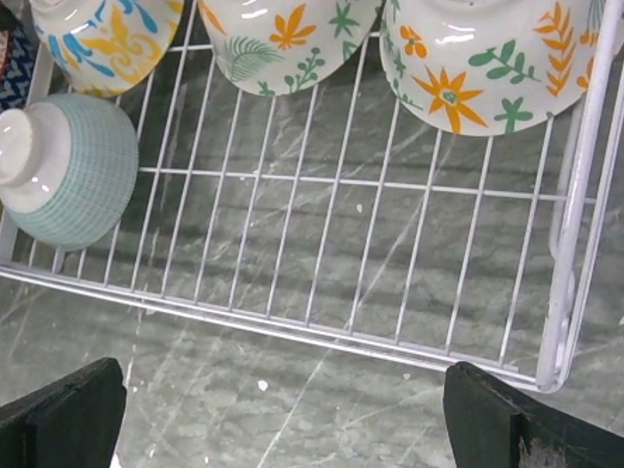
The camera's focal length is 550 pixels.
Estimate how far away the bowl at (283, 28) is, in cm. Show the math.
Actual span ≈ 9.1 cm
Edges: (207, 32), (368, 32)
Span in the image = 368 − 207 = 161 px
Distance = focal length × actual span ÷ span in the image = 550 × 9.1 ÷ 161 = 31.1 cm
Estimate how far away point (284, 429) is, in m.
0.36
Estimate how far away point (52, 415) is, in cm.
10.2
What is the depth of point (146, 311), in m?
0.42
